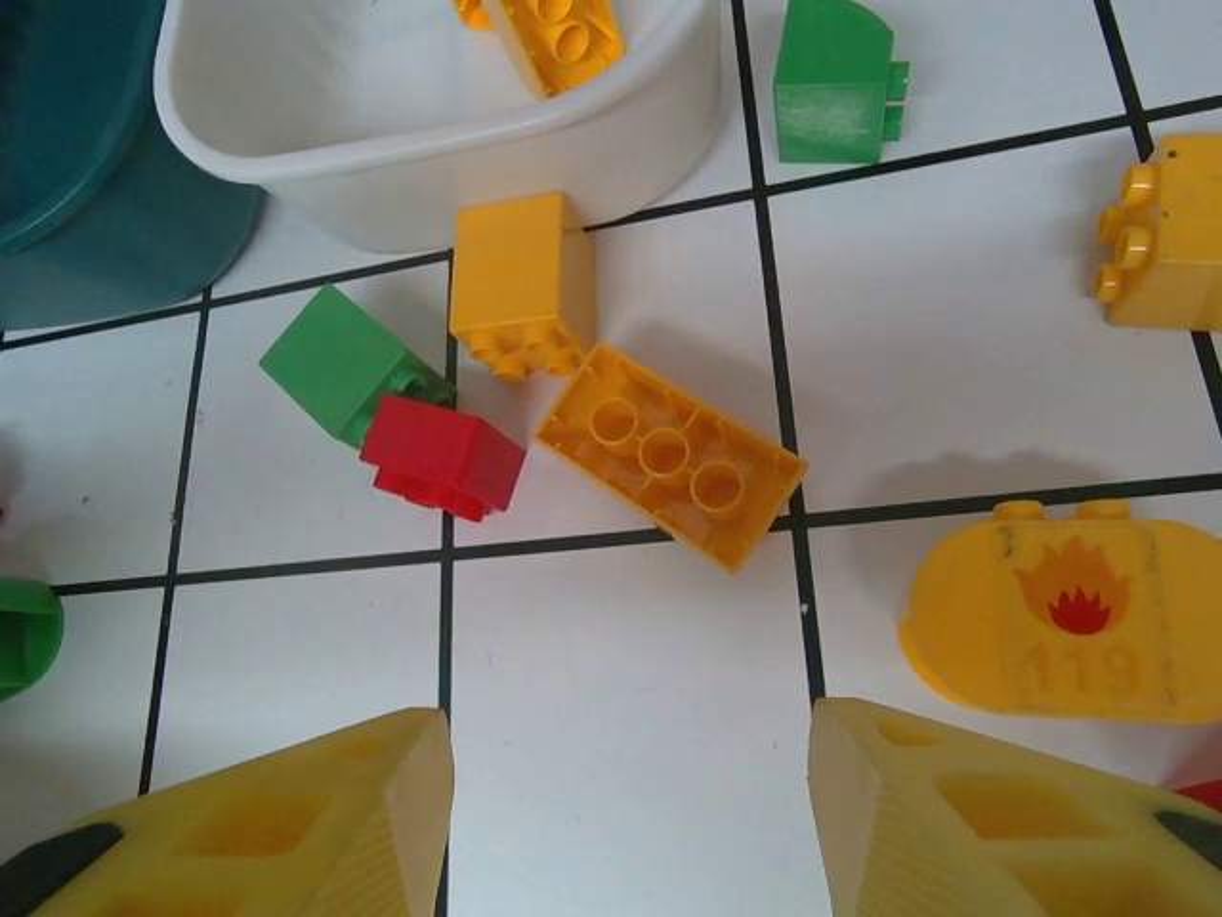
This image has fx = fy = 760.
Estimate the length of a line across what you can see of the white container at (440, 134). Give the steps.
Actual size ≈ 15.4 cm
Opposite edges: (165, 127), (716, 127)
Size in pixels = 716 - 165 = 551 px
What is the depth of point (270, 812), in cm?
7.0
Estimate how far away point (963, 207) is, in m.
0.206
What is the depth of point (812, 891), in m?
0.172
